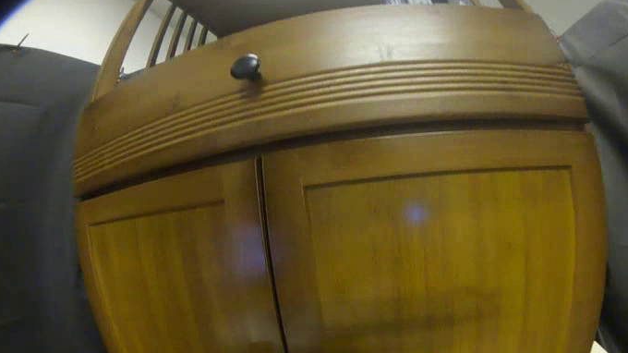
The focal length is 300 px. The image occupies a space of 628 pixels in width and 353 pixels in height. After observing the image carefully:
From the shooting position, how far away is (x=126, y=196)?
26.7 cm

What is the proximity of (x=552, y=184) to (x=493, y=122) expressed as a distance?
0.231ft

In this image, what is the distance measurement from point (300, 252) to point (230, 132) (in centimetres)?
12.9

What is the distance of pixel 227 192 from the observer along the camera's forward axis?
0.24 meters

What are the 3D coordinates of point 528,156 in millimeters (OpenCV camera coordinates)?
(156, -27, 179)

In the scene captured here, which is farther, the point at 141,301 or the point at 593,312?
the point at 141,301

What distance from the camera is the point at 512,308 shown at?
0.540 feet

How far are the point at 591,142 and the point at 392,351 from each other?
258mm

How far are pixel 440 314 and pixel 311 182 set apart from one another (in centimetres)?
14.8

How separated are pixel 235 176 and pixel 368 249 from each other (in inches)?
4.88

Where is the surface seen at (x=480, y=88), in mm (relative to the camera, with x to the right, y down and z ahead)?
(125, -87, 199)

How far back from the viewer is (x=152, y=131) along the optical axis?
274 millimetres

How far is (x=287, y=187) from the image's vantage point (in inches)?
8.86

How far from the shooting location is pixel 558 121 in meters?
0.18

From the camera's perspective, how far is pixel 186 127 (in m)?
0.26

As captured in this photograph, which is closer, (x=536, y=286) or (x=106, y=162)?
(x=536, y=286)

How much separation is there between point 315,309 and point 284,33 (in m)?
0.28

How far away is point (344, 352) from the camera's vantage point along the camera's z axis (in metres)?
0.19

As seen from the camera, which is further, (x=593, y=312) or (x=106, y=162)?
(x=106, y=162)

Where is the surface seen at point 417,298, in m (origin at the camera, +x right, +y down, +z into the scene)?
(0.075, 0.098, 0.187)

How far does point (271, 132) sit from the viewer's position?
9.33 inches
